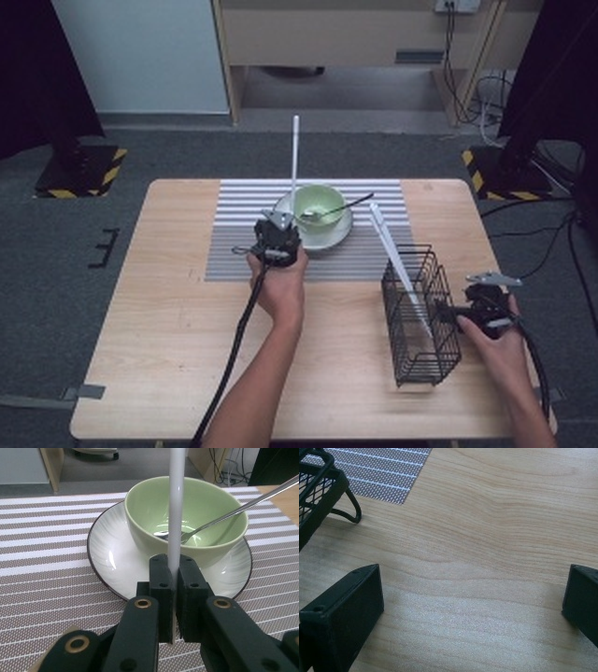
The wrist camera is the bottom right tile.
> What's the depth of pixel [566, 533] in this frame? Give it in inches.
4.6
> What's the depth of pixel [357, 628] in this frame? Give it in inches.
2.7
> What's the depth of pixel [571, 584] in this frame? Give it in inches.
3.1
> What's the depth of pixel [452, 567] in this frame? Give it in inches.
4.3
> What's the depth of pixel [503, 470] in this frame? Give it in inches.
5.6
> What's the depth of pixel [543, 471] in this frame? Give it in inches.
5.6
